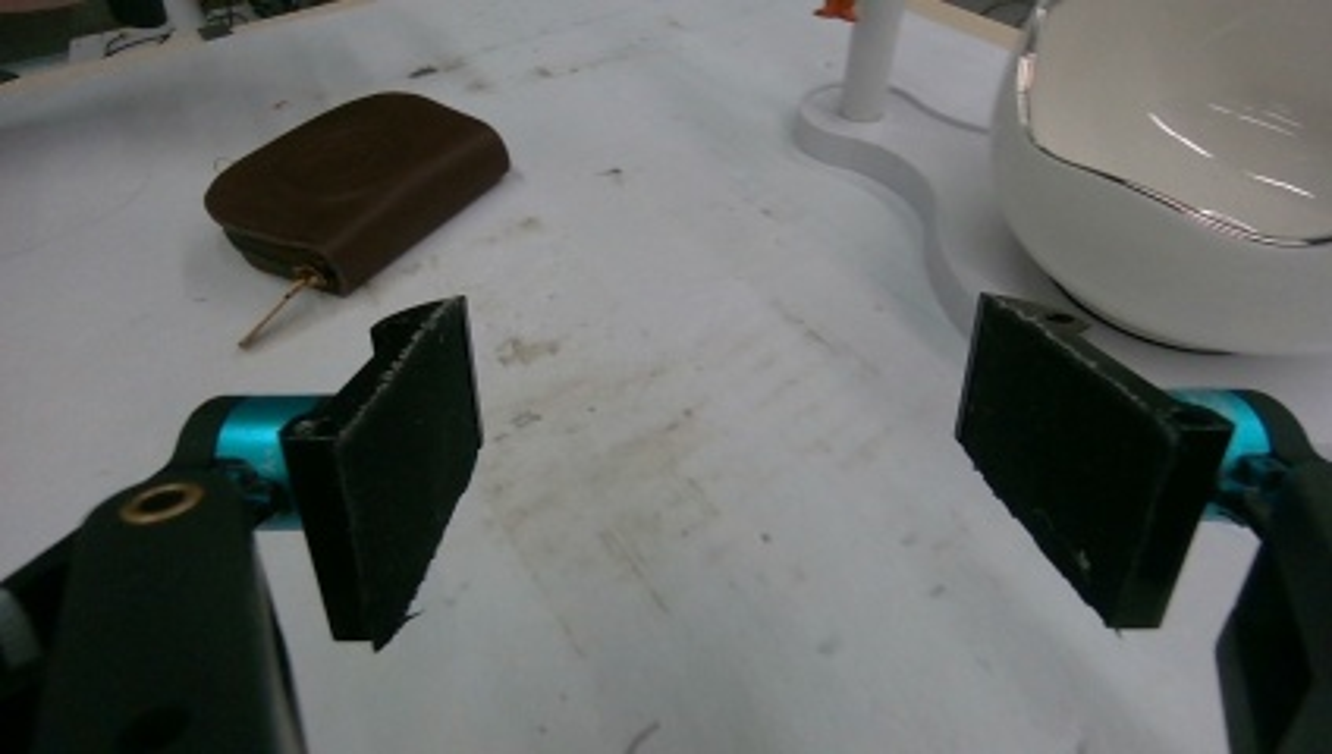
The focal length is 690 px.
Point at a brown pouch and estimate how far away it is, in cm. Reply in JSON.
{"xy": [343, 193], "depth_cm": 26.0}
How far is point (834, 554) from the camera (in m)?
0.18
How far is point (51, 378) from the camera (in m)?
0.24
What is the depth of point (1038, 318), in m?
0.10
